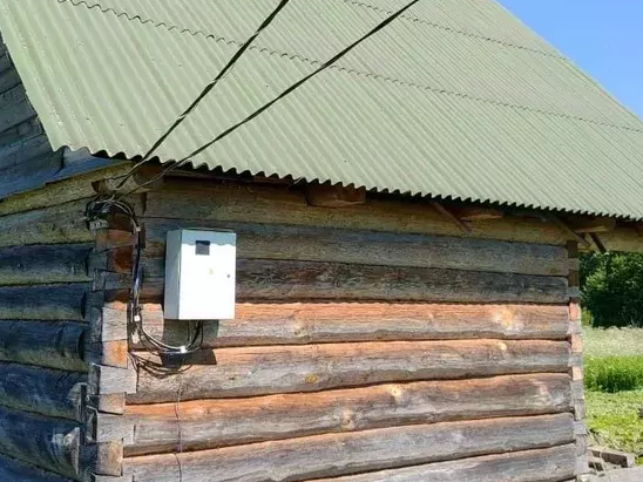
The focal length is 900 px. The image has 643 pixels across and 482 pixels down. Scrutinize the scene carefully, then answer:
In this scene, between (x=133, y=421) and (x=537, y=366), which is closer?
(x=133, y=421)

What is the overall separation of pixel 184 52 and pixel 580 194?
4112mm

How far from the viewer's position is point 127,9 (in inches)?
287

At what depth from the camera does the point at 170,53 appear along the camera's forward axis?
708 centimetres

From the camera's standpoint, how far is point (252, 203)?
666cm

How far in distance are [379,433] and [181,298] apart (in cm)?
236

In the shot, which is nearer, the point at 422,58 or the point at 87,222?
the point at 87,222

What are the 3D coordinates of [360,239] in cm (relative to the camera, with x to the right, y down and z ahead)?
(32, -1, 735)

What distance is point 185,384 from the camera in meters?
6.31

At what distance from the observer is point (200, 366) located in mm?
6388

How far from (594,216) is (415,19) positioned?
380 centimetres

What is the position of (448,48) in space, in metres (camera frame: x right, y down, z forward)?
(1.55, -2.35, 10.88)

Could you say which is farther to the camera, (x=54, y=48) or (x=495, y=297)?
(x=495, y=297)

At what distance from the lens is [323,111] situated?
24.9 feet

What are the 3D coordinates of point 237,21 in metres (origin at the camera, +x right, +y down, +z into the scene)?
(-0.77, -2.02, 8.12)

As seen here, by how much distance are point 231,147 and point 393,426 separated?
9.35 ft

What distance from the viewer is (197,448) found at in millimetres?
6373

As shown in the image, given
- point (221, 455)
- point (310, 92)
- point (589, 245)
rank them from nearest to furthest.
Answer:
1. point (221, 455)
2. point (310, 92)
3. point (589, 245)

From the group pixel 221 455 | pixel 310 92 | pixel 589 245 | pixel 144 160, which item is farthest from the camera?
pixel 589 245

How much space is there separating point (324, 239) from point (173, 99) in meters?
1.65

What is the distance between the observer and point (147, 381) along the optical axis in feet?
20.0

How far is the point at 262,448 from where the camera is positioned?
264 inches

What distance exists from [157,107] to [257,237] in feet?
4.02
